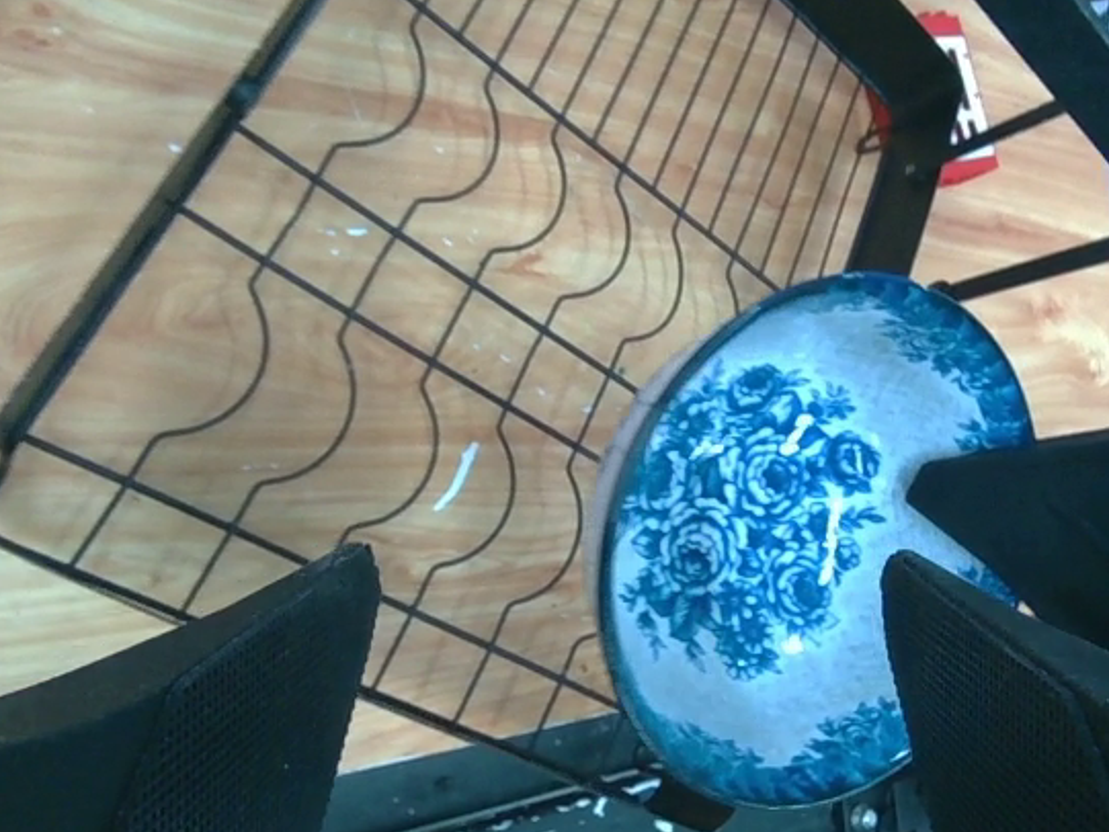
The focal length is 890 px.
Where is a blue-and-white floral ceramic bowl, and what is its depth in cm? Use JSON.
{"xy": [851, 386], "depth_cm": 21.9}
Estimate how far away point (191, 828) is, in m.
0.09
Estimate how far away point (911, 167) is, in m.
0.48
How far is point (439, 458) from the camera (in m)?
0.36
